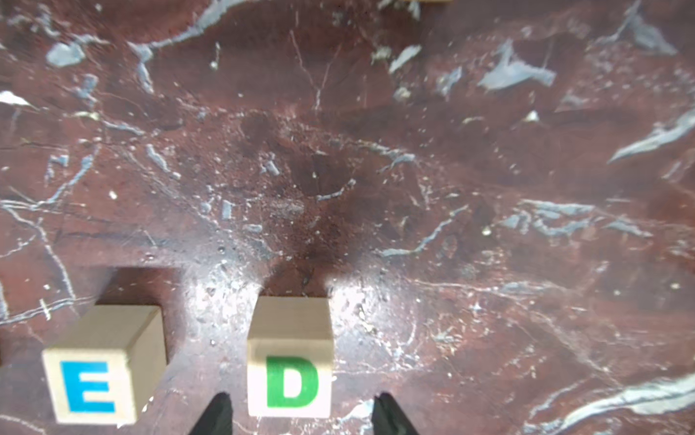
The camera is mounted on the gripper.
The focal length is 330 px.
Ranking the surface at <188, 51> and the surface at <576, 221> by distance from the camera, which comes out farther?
the surface at <576, 221>
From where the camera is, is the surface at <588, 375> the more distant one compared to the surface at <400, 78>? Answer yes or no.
yes
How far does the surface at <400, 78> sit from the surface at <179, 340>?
13.3 cm
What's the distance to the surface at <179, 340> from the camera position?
13.5 cm
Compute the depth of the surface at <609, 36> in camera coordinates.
12.8 cm
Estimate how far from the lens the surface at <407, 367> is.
15.1 cm
